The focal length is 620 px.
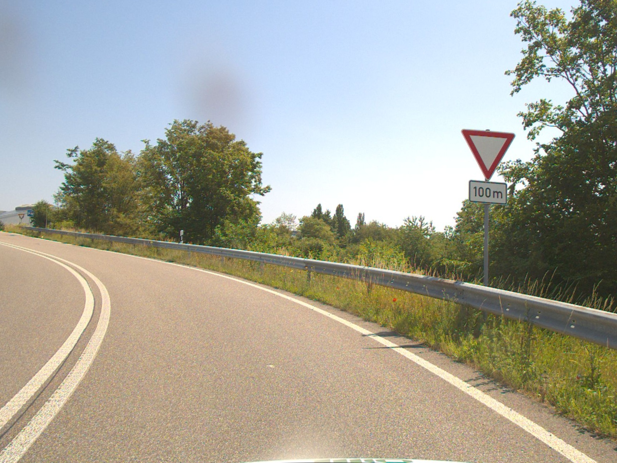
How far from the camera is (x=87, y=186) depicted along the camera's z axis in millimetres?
54077

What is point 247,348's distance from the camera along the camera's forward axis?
8.07 m

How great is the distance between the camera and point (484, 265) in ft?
40.8

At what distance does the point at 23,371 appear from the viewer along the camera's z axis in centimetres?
684

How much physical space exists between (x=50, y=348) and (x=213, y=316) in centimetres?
331

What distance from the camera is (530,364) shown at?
6.25 m

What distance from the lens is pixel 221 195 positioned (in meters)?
35.0

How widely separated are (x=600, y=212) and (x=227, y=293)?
8.47m

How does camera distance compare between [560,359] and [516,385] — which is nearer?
[516,385]

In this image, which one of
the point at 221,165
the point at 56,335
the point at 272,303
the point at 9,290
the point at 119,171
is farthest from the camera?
the point at 119,171

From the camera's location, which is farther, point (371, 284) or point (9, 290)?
point (9, 290)

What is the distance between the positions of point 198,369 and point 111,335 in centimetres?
263

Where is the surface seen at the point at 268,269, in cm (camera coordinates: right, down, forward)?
(-127, 117, 1999)

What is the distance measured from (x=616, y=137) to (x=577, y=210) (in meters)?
2.03

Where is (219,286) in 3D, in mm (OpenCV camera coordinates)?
(-2324, 1373, 16418)

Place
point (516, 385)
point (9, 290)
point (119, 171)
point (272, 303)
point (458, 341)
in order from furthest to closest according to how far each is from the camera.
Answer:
point (119, 171)
point (9, 290)
point (272, 303)
point (458, 341)
point (516, 385)

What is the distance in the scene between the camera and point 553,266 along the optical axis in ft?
34.5

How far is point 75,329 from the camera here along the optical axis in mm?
9492

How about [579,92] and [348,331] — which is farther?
[579,92]

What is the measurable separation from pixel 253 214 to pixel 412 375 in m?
29.5

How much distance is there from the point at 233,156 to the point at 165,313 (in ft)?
86.7

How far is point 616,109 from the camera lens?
1020cm

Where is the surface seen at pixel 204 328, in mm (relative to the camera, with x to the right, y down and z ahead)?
(-1580, 1420, 9583)
